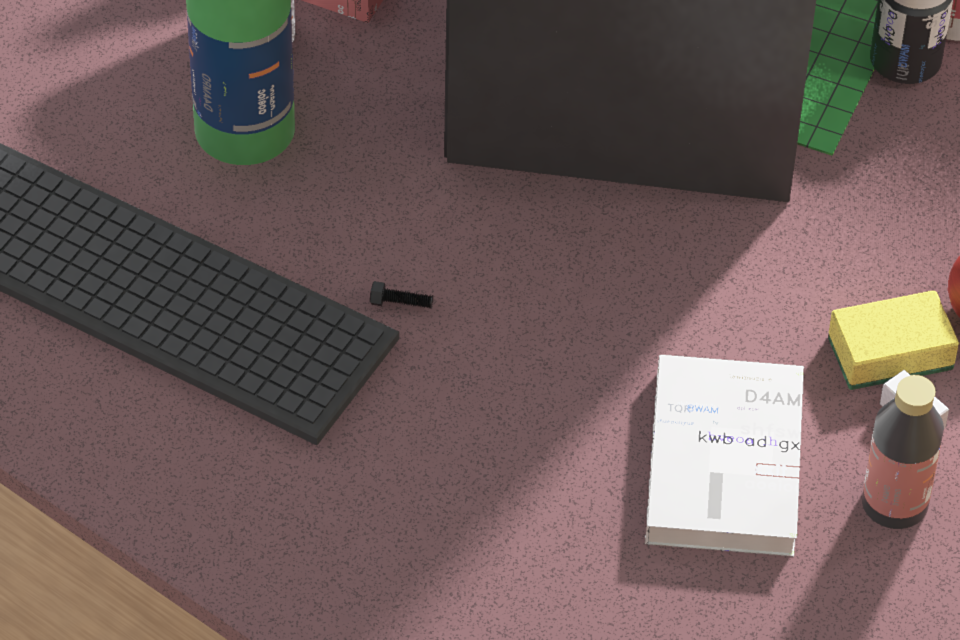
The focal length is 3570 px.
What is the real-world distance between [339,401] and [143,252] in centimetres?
22.9

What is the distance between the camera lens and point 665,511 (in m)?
2.848

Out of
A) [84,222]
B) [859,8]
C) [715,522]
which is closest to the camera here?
[715,522]

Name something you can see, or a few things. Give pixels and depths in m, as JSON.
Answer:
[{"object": "bottle", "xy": [903, 456], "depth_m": 2.798}, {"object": "sponge", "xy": [892, 339], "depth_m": 2.949}]

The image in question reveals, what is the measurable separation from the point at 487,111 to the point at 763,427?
37.6cm

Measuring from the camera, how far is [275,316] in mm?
2976

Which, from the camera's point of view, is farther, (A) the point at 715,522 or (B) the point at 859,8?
(B) the point at 859,8

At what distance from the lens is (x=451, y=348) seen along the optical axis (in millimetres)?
2980

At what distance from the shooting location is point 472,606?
2.818 m

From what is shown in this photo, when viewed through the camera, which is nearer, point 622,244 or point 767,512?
point 767,512

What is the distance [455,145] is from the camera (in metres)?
3.086

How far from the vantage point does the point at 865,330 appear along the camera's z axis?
2.955 meters

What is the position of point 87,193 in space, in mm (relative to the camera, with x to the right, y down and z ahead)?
(-336, -108, 3057)

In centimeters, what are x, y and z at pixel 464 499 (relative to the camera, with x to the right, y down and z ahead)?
(-1.3, 14.5, 288.3)

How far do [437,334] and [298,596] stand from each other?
28.7 cm

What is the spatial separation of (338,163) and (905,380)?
1.930ft

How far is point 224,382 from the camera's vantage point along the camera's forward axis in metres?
2.936

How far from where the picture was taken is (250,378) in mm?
2935
